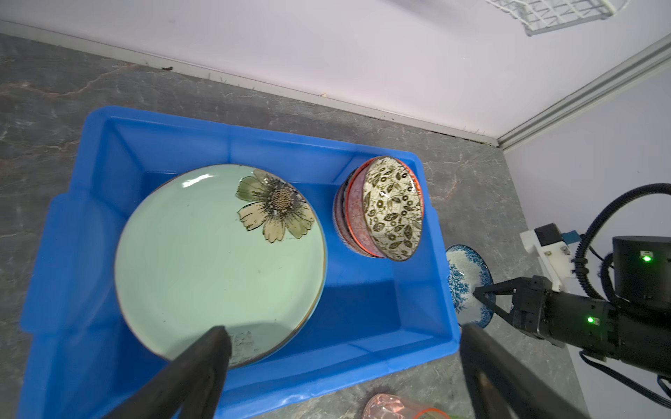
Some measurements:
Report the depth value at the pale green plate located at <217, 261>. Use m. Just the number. 0.256
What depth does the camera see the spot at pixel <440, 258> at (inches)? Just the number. 12.0
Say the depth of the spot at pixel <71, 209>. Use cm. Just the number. 17.5
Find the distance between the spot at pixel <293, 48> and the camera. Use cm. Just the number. 37.4
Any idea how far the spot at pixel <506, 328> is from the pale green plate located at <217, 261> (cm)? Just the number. 51.9
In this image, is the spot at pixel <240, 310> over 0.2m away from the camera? yes
